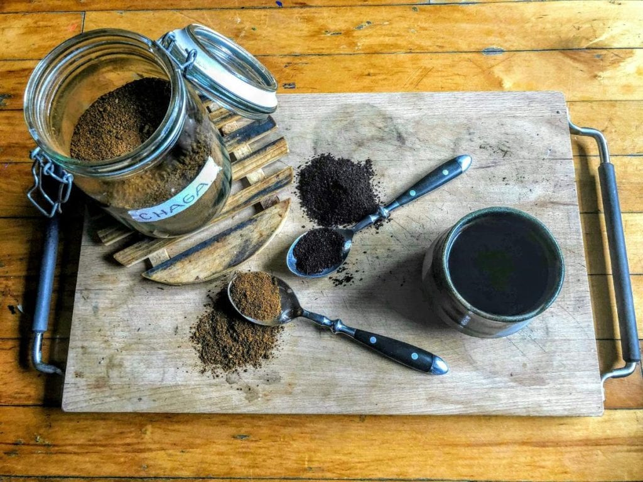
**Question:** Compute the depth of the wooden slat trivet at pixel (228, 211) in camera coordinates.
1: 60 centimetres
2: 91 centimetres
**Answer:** 1

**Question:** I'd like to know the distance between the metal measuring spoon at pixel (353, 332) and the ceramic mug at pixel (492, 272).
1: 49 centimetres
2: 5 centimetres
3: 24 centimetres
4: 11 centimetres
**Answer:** 4

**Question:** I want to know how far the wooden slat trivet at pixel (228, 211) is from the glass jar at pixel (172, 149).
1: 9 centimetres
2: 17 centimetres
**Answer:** 1

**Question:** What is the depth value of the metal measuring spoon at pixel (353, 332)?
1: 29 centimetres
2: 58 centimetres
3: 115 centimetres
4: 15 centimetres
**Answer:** 2

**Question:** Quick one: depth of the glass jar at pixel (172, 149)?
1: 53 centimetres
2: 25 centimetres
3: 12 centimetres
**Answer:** 1

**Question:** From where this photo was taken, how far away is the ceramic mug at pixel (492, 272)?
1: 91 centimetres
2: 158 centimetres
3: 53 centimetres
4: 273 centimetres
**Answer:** 3

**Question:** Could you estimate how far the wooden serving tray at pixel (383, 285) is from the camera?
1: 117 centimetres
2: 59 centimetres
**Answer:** 2

